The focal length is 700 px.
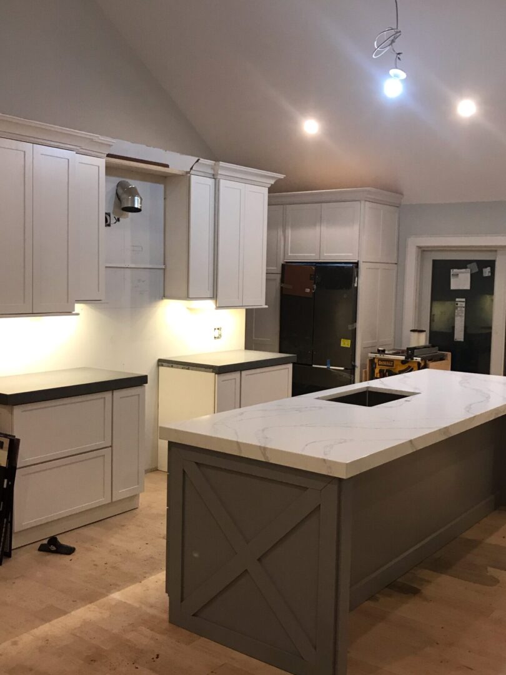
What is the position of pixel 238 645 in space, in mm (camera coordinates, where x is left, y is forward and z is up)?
(57, 2721, -1202)

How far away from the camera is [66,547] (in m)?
3.79

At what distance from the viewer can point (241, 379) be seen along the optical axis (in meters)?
5.33

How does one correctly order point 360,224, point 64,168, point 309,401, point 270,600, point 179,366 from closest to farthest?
point 270,600
point 309,401
point 64,168
point 179,366
point 360,224

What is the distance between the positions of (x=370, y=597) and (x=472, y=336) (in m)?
3.95

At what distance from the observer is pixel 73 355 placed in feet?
15.4

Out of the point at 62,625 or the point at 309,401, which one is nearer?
the point at 62,625

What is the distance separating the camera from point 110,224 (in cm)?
488

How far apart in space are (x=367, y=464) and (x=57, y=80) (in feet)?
12.6

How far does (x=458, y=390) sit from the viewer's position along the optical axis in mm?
3996

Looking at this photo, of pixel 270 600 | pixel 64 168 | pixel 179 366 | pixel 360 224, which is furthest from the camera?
pixel 360 224

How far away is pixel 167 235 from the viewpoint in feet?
17.5

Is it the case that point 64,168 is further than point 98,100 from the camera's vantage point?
No

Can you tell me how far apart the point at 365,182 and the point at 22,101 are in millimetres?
3211

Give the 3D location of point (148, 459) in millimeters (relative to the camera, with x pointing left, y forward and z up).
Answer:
(800, 5332, -933)

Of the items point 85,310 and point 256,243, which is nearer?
point 85,310

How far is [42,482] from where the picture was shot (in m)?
3.86

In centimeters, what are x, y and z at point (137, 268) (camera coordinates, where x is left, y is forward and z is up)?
(85, 514, 51)

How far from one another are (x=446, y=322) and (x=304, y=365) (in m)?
1.46

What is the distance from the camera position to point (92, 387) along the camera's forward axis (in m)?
4.09

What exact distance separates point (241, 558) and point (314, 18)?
3666 millimetres

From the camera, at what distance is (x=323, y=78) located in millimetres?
5309

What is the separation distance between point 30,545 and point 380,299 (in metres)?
4.06
